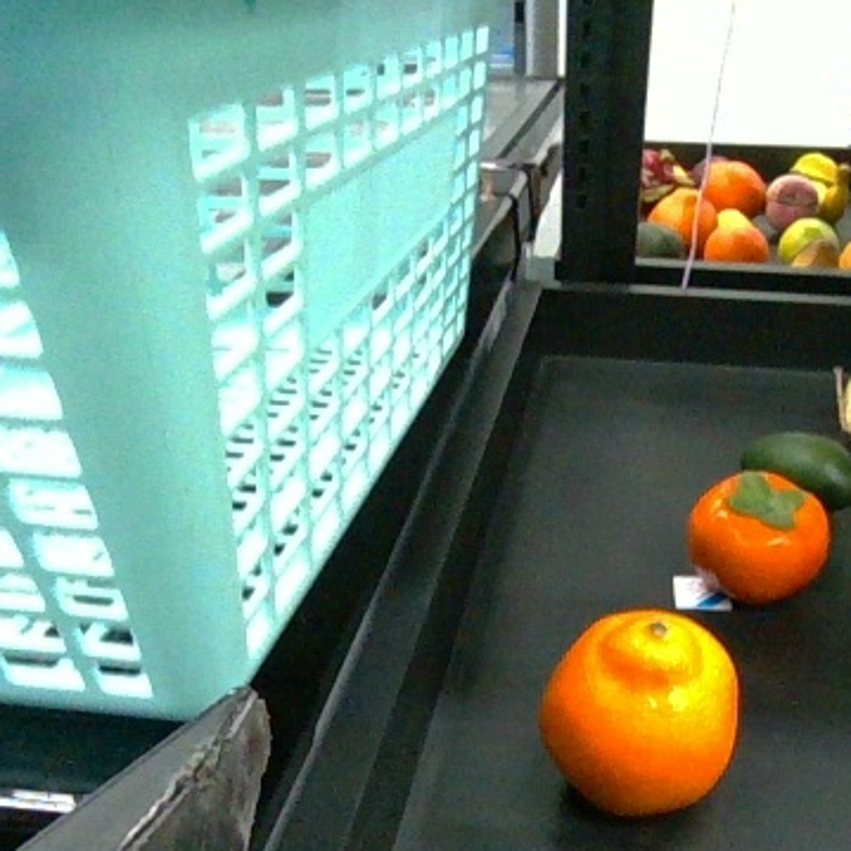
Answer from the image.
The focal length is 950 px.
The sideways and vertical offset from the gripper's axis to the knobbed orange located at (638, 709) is 0.028 m right and 0.212 m down.
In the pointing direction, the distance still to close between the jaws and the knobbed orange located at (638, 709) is 0.248 m.
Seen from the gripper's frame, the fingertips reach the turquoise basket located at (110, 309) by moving 0.103 m left, 0.011 m up and 0.117 m forward.
